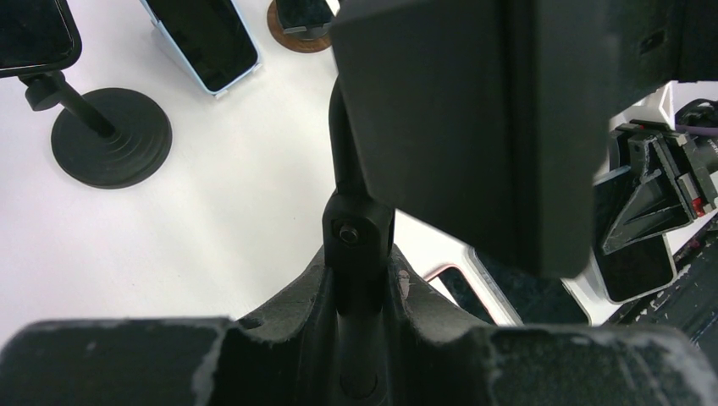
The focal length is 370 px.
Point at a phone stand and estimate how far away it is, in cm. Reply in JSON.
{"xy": [111, 130], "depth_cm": 36.7}
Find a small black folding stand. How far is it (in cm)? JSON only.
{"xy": [357, 338], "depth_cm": 12.6}
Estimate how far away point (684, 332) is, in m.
0.43
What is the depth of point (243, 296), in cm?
36.9
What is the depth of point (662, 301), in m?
0.43
